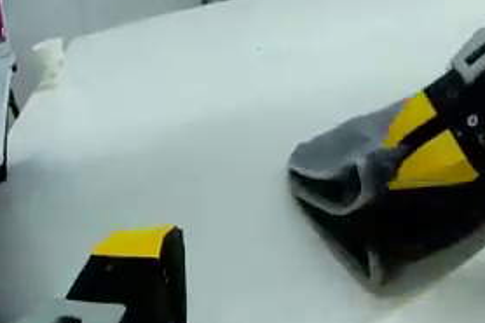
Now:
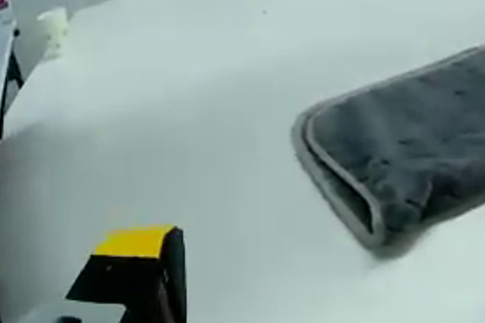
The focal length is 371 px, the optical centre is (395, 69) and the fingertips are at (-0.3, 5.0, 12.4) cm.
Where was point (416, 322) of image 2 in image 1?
out of view
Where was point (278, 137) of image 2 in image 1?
[272, 177]
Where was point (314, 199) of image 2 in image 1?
[311, 238]
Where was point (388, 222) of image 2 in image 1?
[384, 263]
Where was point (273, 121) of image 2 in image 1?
[266, 161]
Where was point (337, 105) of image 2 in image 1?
[331, 141]
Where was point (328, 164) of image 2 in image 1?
[324, 203]
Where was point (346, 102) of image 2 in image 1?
[340, 137]
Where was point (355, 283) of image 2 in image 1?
[352, 322]
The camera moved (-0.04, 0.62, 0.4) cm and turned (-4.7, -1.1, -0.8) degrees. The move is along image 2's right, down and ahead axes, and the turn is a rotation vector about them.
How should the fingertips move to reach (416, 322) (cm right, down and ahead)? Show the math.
Same point in image 1: out of view, so can't triangulate
Depth by eye ≈ 15.7 cm
Right of the camera ≈ 1.0 cm
Down from the camera ≈ 12.9 cm
Offset = (right, down, depth) - fingertips = (1.0, 12.9, 15.7) - (-0.3, 5.0, 12.4) = (1.3, 7.9, 3.3) cm
If I closed now, would that point be between the fingertips? no
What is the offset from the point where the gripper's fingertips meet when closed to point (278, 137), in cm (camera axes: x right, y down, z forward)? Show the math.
Same point in image 1: (272, 177)
Lens distortion: too large to triangulate
Depth by eye ≈ 30.3 cm
Right of the camera ≈ -10.1 cm
Down from the camera ≈ 5.8 cm
Offset = (right, down, depth) - fingertips = (-10.1, 5.8, 30.3) - (-0.3, 5.0, 12.4) = (-9.8, 0.8, 17.9) cm
If I closed now, would that point be between the fingertips? no
